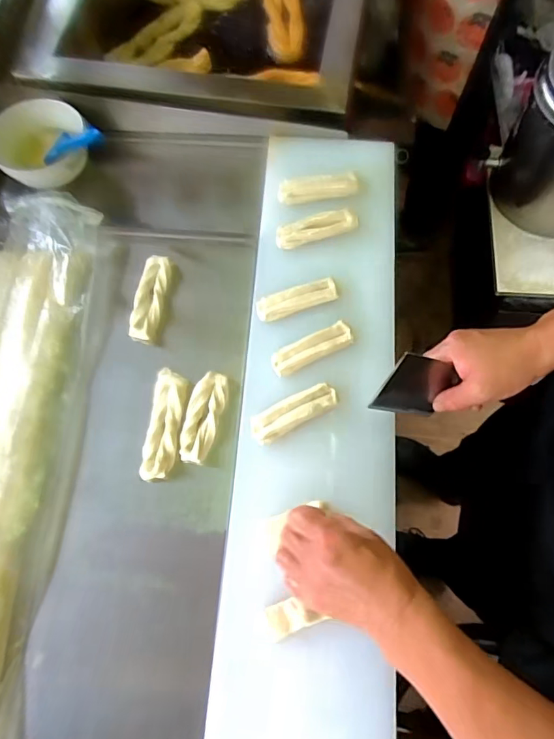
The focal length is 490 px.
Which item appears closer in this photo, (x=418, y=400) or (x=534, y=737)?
(x=534, y=737)

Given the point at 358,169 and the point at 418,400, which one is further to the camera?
the point at 358,169

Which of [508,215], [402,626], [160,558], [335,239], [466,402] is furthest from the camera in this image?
[508,215]

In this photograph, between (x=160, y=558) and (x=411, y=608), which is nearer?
(x=411, y=608)

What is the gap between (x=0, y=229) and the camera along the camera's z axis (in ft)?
2.24

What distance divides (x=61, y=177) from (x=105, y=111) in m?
0.12

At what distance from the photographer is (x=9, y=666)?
19.21 inches

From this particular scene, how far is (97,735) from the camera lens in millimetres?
464

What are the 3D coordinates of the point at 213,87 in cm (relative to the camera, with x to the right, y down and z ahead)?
(-10.3, -45.9, 83.1)

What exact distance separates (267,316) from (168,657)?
16.23 inches

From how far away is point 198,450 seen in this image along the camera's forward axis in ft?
1.86

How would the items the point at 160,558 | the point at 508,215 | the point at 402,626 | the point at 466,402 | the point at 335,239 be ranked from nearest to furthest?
the point at 402,626 → the point at 466,402 → the point at 160,558 → the point at 335,239 → the point at 508,215

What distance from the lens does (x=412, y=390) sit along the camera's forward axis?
1.621 ft

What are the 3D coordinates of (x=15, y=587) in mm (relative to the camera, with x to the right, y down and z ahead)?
(-276, 231, 508)

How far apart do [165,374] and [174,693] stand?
35.4 centimetres

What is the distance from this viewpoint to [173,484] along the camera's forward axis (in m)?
0.58

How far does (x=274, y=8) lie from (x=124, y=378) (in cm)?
89.9

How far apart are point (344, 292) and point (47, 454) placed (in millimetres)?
410

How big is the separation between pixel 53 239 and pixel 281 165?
33.3cm

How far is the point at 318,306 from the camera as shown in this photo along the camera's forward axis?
0.63 metres

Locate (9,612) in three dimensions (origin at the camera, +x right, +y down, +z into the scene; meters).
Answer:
(-0.279, 0.254, 0.501)

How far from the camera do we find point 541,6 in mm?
1532

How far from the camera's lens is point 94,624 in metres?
0.52
